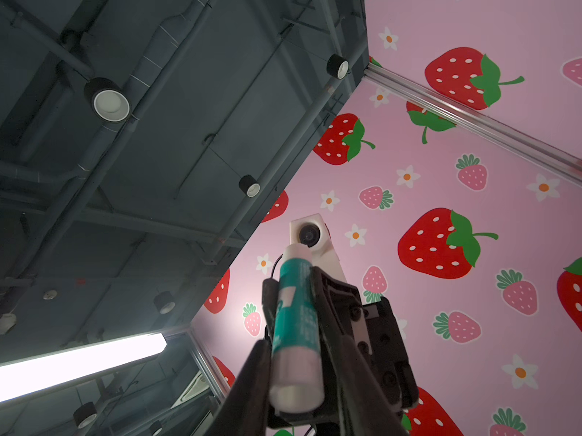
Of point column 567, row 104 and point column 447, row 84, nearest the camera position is point column 567, row 104.
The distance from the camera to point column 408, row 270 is 64.6 cm.
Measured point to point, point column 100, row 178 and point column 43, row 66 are 85.9 cm apart.
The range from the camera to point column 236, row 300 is 85.7 cm.
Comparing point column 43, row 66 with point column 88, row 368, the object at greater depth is point column 43, row 66.
